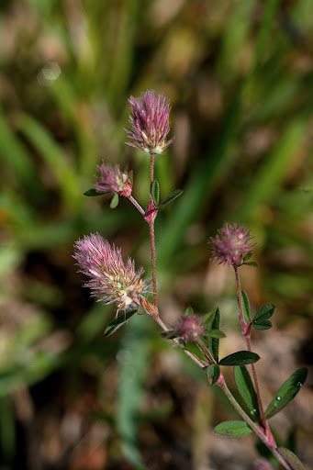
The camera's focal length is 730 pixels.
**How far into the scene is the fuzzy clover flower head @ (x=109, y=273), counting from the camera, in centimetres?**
13.9 cm

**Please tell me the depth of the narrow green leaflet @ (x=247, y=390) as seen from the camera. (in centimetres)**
16.2 cm

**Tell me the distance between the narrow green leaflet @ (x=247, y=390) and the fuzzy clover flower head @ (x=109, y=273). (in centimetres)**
4.6 cm

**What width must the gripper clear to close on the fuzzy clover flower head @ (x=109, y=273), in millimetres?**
9 mm

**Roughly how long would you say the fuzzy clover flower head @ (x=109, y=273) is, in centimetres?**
1.7 cm

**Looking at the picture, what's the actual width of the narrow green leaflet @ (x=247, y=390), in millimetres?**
3 mm

